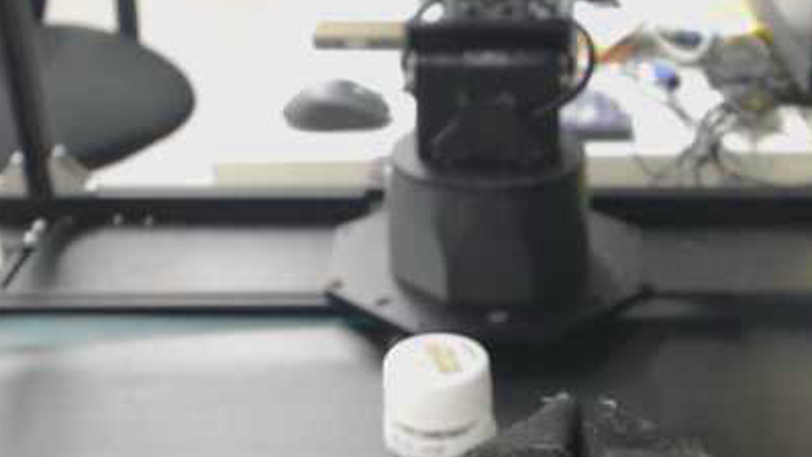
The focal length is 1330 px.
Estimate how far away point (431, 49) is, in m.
0.706
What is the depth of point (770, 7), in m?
1.347
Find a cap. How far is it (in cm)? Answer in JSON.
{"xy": [437, 398], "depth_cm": 36.8}
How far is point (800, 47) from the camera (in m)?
1.220
